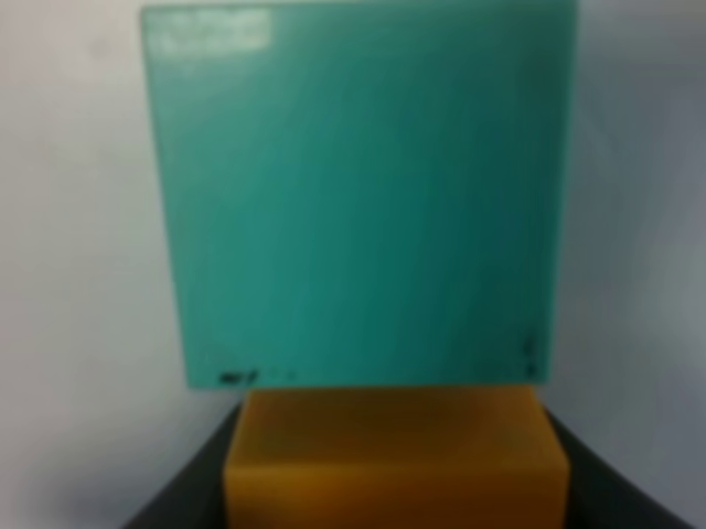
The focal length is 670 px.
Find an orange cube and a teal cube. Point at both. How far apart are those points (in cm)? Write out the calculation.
Orange cube: pixel (395, 457), depth ≈ 9.4 cm
Teal cube: pixel (359, 200), depth ≈ 7.8 cm
Difference across the image ≈ 3.5 cm
Depth difference = 9.4 − 7.8 = 1.6 cm
Total distance = √(difference across the image² + depth difference²) = √(3.5² + 1.6²) = 3.8 cm
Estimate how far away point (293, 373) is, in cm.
8.6
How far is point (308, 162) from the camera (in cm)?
7.7
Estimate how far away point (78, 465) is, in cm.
12.7
